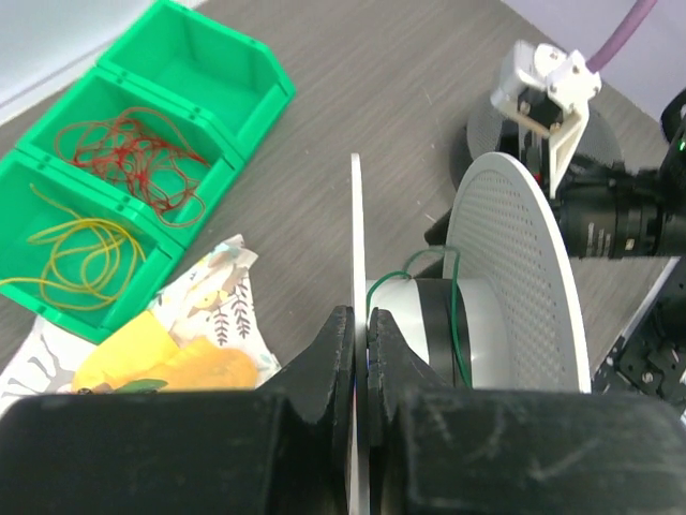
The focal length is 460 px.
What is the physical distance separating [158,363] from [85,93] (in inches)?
11.54

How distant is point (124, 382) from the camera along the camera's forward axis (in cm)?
43.6

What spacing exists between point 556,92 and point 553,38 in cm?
59.4

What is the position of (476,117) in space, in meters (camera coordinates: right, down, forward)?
(0.161, -0.169, 0.551)

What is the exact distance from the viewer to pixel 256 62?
0.559 metres

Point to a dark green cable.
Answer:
[453,311]

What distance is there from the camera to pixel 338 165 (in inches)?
23.05

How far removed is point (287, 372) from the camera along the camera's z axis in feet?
0.296

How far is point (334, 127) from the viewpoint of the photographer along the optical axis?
605mm

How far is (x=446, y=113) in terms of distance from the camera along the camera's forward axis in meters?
0.632

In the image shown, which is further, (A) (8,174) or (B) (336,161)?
(B) (336,161)

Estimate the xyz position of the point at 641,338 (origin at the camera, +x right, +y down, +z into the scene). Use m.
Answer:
(0.360, 0.097, 0.535)

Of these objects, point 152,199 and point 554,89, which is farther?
point 152,199

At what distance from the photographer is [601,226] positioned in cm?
27.1

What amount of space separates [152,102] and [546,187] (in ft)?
1.356

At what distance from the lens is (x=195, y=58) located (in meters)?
0.602

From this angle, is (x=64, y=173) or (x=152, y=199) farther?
(x=152, y=199)

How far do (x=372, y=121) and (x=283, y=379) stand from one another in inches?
22.32
